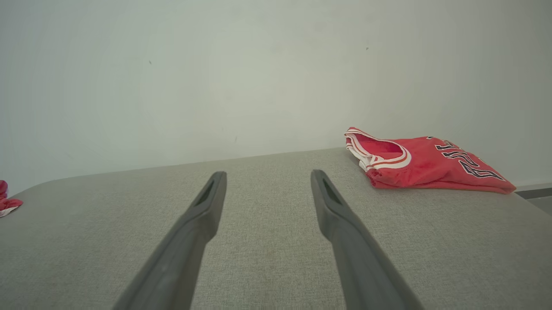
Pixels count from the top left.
Compute the depth of the spot at pixel (x=338, y=101) in camera coordinates. Tell me briefly.
Depth: 59.1 cm.

Compute the depth of the spot at pixel (x=45, y=205) in camera coordinates. Tell me briefly.
Depth: 39.3 cm.

Compute the depth of the spot at pixel (x=74, y=260) in camera coordinates. Tell me briefly.
Depth: 25.4 cm.

